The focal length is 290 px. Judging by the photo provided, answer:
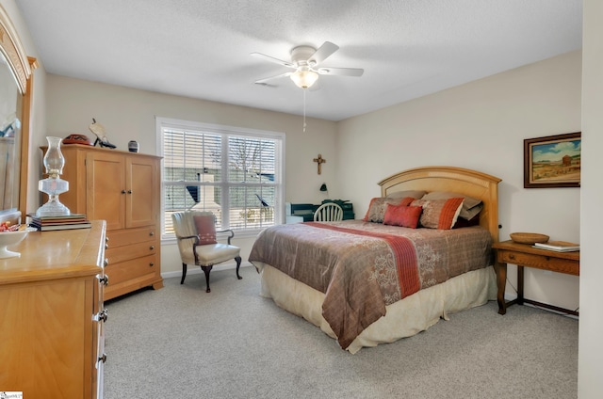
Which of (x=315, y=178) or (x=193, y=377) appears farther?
(x=315, y=178)

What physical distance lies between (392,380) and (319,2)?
2582 mm

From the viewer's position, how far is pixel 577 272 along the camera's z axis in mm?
2338

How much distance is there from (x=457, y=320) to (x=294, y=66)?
9.26 feet

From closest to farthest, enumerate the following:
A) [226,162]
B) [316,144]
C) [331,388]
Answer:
[331,388], [226,162], [316,144]

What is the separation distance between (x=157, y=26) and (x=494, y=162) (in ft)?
11.9

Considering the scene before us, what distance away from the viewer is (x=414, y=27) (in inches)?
91.8

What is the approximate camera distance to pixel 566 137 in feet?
9.07

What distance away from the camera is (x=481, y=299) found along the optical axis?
3.07m

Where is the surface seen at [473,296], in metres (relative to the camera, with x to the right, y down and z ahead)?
(1.78, 1.01, 3.00)

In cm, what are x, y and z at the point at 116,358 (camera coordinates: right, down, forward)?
(-133, 114, 209)

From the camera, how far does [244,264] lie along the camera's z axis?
462 cm

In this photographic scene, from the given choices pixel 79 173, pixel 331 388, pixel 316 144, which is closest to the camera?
pixel 331 388

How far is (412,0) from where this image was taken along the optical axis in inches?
78.7

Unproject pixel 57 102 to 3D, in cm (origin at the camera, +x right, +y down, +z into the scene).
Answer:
(-278, -111, 331)

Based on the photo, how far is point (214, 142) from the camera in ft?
14.5

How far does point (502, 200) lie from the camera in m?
3.27

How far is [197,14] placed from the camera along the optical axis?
2174 mm

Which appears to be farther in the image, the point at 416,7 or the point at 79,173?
the point at 79,173

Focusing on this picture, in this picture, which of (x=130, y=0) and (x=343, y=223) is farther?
(x=343, y=223)

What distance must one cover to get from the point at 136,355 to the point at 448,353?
230 centimetres

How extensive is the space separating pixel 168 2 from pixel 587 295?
279cm

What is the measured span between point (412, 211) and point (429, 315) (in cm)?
118
